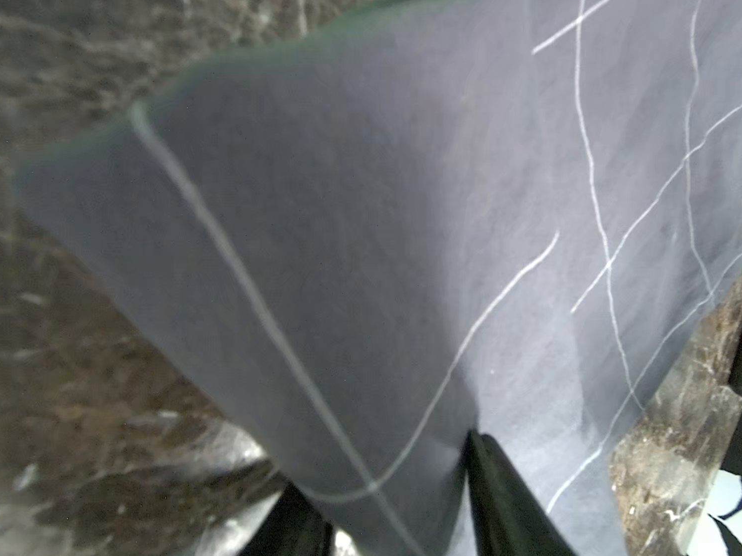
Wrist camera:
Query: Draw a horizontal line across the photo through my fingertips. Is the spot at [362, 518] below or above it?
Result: below
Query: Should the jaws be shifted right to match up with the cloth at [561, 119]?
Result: yep
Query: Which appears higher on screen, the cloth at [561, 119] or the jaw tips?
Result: the cloth at [561, 119]
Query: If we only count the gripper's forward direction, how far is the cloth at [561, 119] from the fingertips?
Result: roughly 3.6 cm
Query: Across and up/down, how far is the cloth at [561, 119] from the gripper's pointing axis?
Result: right 4.3 cm, up 7.9 cm
